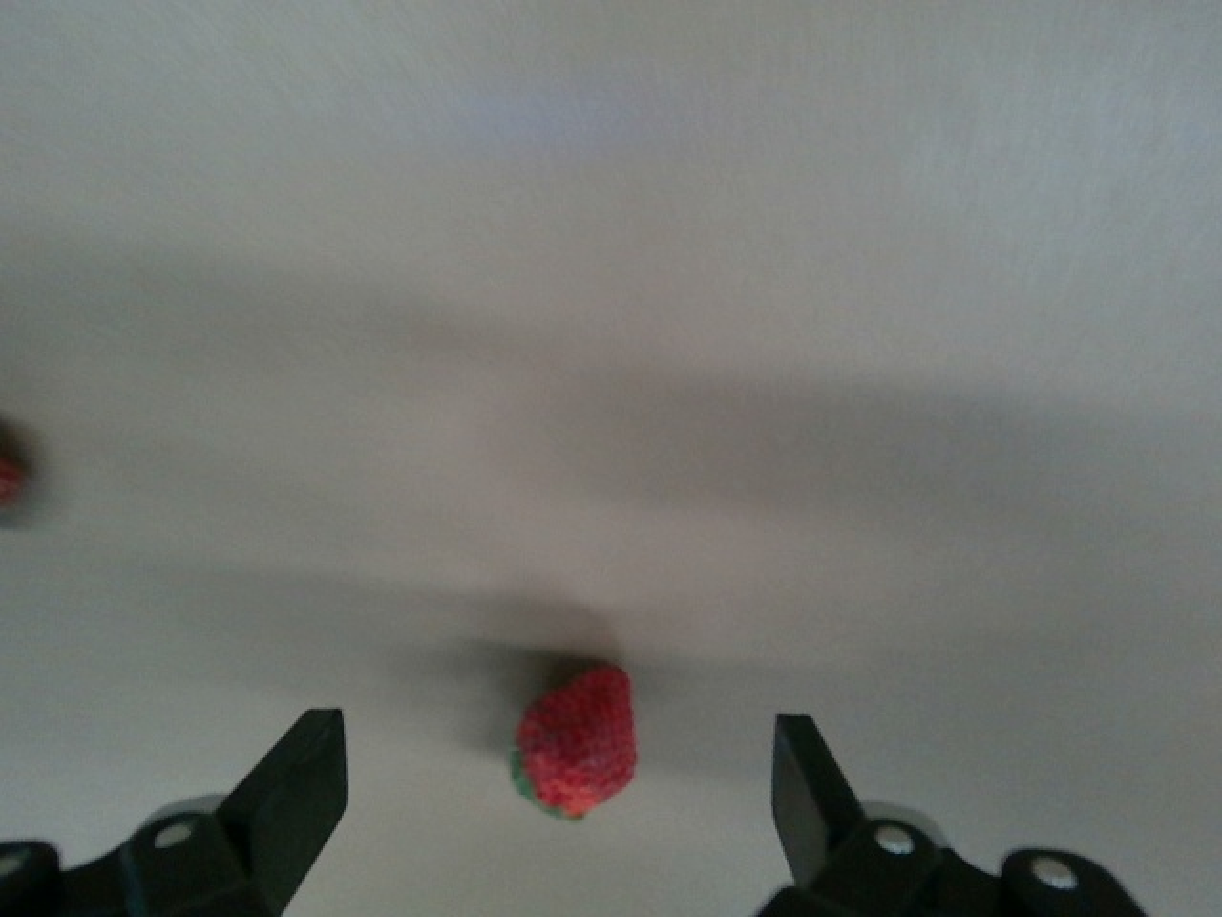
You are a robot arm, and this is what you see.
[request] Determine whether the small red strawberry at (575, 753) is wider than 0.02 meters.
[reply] Yep.
